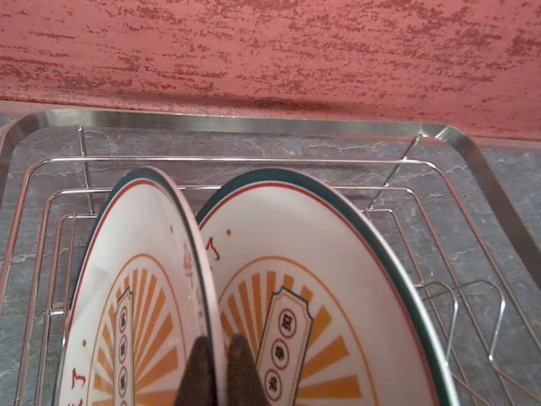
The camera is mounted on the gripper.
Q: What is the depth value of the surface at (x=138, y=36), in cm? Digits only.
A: 28.0
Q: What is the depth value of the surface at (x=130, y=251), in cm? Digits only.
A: 17.1
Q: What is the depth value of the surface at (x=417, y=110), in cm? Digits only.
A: 44.0
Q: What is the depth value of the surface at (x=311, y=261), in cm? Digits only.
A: 15.6
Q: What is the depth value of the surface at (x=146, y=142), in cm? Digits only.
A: 31.9
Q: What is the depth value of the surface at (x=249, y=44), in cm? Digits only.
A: 31.0
